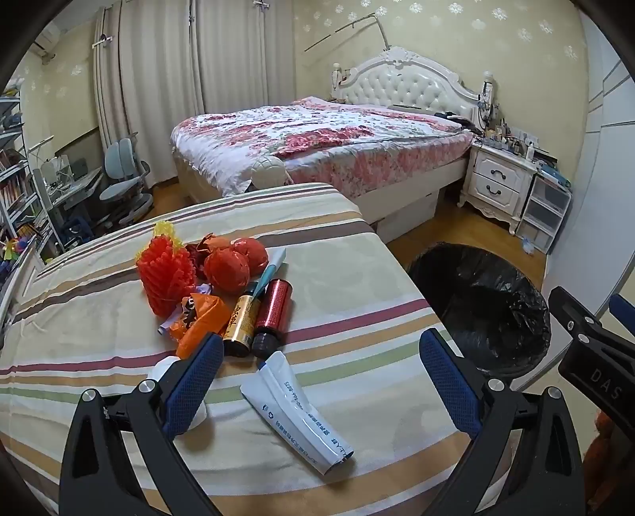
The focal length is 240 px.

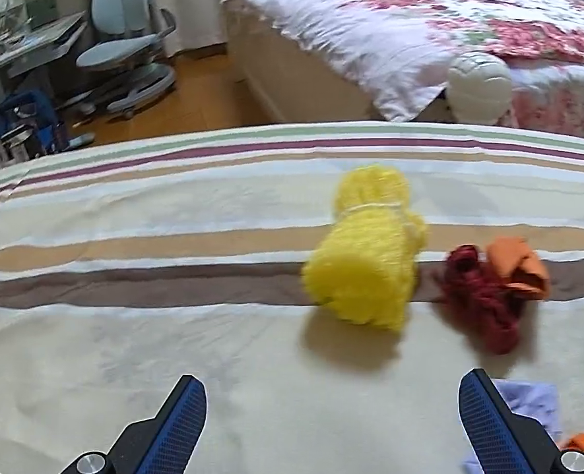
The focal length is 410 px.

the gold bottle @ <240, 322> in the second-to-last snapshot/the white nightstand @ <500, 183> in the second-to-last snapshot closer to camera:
gold bottle
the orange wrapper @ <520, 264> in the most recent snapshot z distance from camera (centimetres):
16
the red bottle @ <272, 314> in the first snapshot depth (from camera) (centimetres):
19
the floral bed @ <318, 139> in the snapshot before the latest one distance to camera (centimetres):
73
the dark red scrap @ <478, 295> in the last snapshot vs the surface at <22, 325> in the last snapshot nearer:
dark red scrap @ <478, 295> in the last snapshot
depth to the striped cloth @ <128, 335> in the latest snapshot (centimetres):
20
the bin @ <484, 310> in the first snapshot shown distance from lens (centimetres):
38
